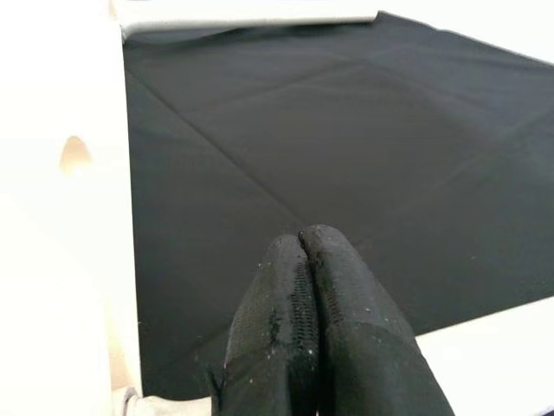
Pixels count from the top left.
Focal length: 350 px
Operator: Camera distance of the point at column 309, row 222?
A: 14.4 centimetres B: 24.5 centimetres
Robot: B: 24.5 centimetres
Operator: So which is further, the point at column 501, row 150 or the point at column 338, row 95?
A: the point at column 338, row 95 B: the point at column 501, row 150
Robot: A: the point at column 338, row 95
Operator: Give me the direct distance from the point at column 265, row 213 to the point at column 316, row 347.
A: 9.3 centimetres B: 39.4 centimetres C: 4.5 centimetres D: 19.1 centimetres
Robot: D: 19.1 centimetres
